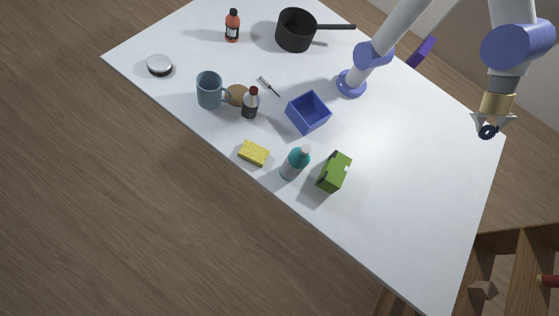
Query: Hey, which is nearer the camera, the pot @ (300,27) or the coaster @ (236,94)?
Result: Of the pot @ (300,27) and the coaster @ (236,94), nearest the camera position is the coaster.
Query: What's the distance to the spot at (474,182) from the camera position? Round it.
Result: Looking through the camera, the spot at (474,182) is about 111 cm away.
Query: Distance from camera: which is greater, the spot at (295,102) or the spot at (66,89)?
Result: Looking at the spot at (295,102) and the spot at (66,89), the one further back is the spot at (66,89).
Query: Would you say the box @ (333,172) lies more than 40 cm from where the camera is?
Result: Yes.
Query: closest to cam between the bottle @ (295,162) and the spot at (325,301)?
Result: The bottle @ (295,162) and the spot at (325,301) differ in depth, and the closer of them is the bottle @ (295,162).
